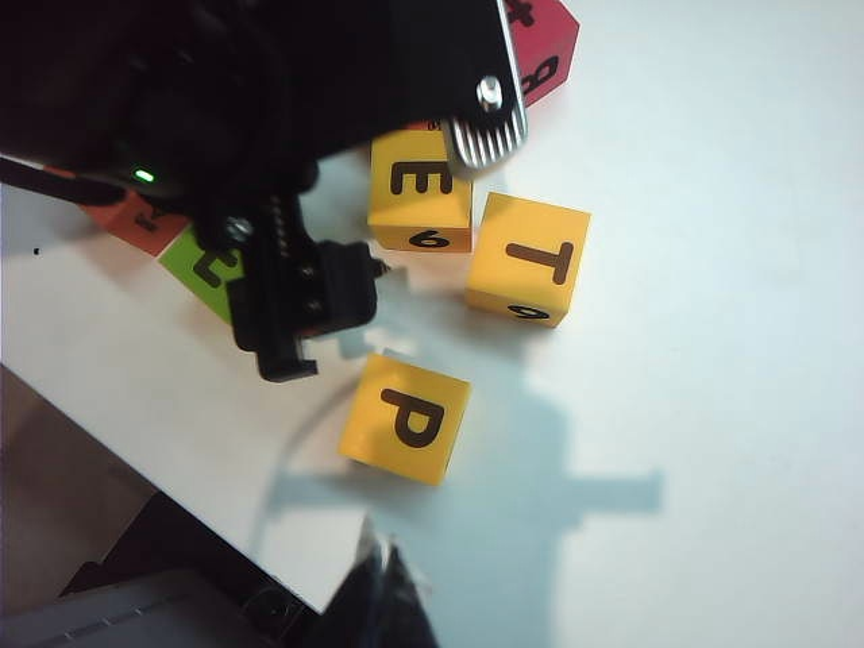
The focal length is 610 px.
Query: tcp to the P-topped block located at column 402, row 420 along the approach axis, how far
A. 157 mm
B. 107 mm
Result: A
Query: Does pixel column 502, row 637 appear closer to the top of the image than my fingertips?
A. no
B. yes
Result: A
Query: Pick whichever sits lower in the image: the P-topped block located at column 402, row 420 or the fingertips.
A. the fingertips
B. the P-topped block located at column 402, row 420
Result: A
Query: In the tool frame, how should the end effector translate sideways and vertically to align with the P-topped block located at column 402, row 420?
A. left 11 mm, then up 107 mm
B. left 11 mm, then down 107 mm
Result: B
